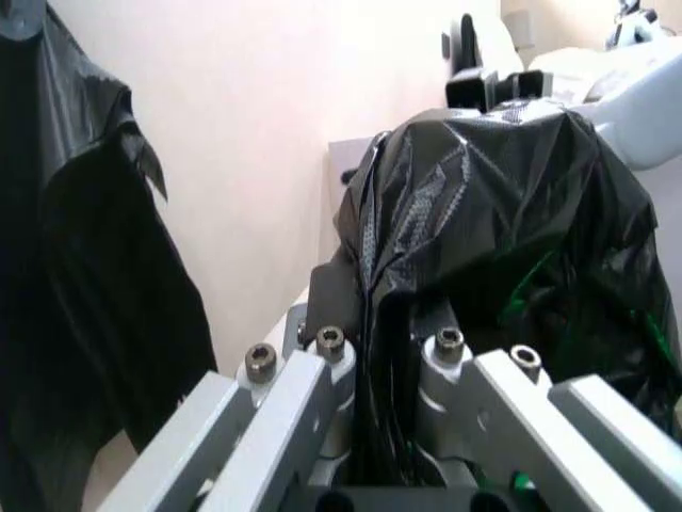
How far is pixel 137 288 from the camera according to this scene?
0.329 meters

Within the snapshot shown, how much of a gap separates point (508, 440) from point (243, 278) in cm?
54.7

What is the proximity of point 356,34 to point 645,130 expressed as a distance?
73.8 cm

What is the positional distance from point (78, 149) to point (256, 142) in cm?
34.8

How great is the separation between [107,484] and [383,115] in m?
0.986

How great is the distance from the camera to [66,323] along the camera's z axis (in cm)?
28.8

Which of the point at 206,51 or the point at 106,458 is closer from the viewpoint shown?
the point at 106,458

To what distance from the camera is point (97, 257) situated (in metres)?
0.295

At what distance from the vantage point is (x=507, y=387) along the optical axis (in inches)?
2.72

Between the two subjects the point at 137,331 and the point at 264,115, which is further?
the point at 264,115

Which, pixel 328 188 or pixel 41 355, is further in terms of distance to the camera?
pixel 328 188

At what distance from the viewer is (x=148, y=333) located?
343 millimetres

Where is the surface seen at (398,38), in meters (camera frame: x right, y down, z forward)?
(0.216, -0.590, 1.226)

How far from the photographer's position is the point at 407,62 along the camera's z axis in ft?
4.284

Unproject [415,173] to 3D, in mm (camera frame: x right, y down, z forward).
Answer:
(25, -21, 111)

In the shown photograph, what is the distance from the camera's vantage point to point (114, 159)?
0.981 feet

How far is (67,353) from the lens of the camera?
29.6cm
